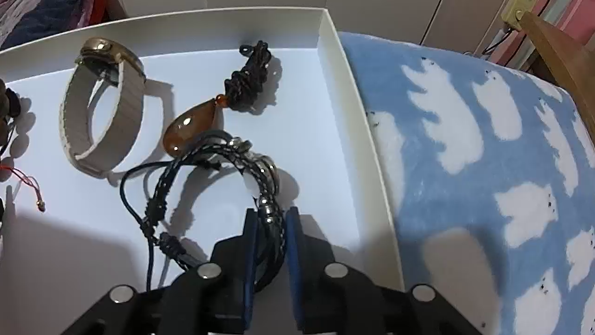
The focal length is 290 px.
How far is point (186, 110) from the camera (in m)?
0.160
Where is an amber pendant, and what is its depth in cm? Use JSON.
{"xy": [193, 122], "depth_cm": 14.5}
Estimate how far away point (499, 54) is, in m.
0.752
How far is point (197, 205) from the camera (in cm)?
13.5
